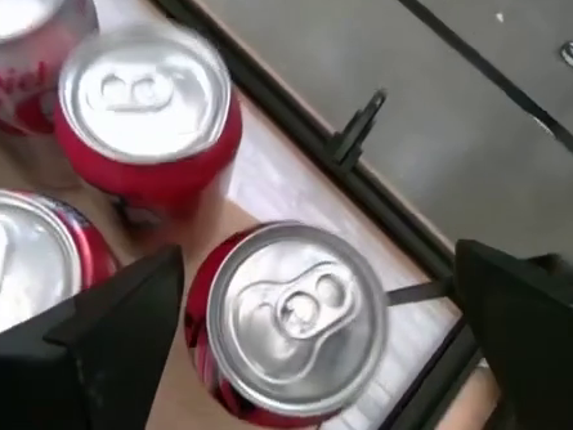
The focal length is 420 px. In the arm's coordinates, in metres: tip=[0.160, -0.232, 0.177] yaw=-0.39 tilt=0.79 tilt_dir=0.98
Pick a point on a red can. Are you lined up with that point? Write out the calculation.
Red can: at (286, 321)
Where the gripper would land, going straight down: (304, 277)
Offset right in the picture ≈ -0.005 m
Offset up in the picture ≈ -0.012 m
Picture right, in the arm's axes = (cos(yaw), sin(yaw)) = (cos(-0.39), sin(-0.39)) = (0.925, -0.380)
Picture up, in the arm's axes = (-sin(yaw), cos(yaw)) = (0.380, 0.925)
Move = offset right × picture right + offset up × picture up = -0.005 × (0.925, -0.380) + (-0.012) × (0.380, 0.925) = (-0.009, -0.009) m
Goal = tip + move = (0.160, -0.232) + (-0.009, -0.009) = (0.151, -0.241) m
Length of the move = √((-0.009)² + (-0.009)²) = 0.013 m
Lined up (within 0.02 m)? 0.013 < 0.02, so yes
